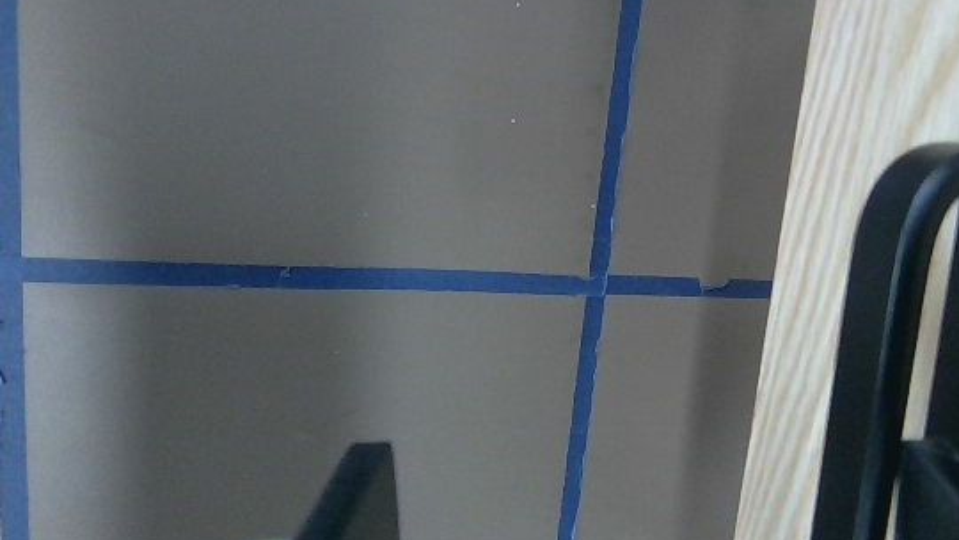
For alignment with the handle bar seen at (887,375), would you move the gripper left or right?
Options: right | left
right
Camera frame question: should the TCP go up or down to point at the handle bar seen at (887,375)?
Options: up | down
up
